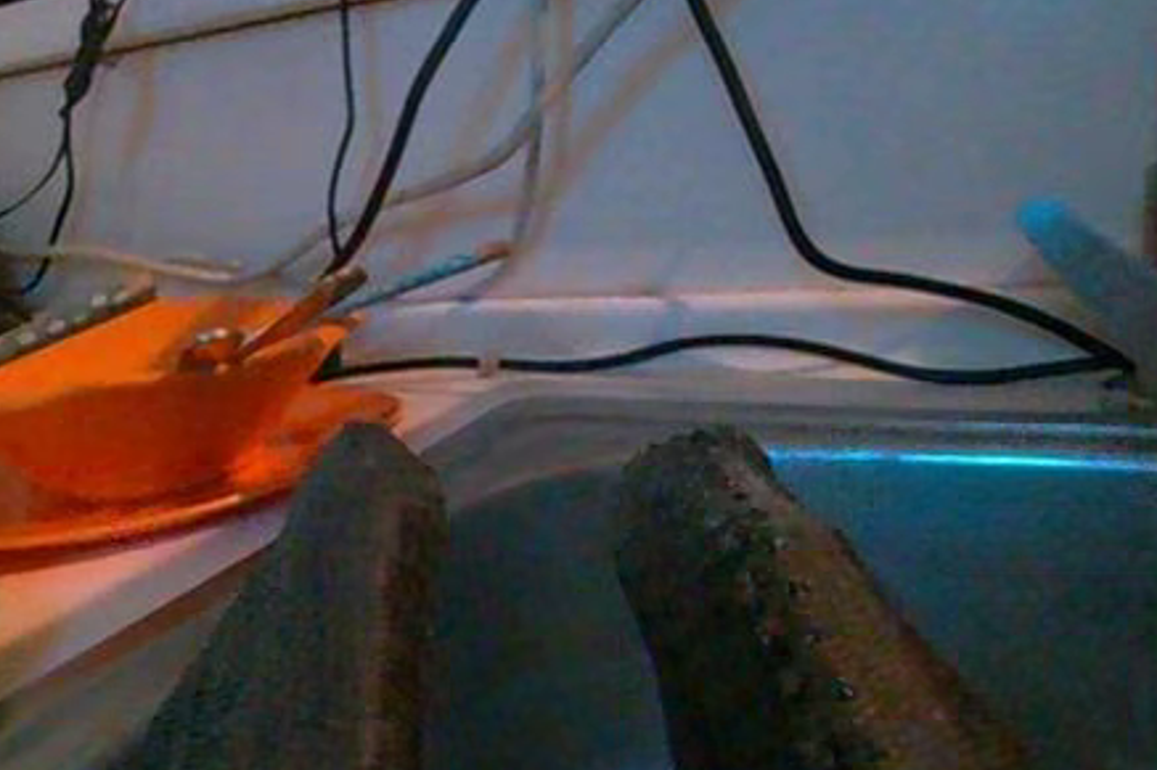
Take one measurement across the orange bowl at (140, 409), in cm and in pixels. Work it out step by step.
Physical span ≈ 13.1 cm
Opposite edges: (9, 464), (339, 326)
Apparent span = √((339 - 9)² + (464 - 326)²) = 358 px
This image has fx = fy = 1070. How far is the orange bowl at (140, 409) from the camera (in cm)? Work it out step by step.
Depth = focal length × physical span / apparent span = 1070 × 13.1 / 358 = 39.2 cm
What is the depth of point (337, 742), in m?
0.062
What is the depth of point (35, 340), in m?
0.288
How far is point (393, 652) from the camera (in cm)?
7.1
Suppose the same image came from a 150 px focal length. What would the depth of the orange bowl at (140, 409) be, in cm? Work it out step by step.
Depth = focal length × physical span / apparent span = 150 × 13.1 / 358 = 5.5 cm
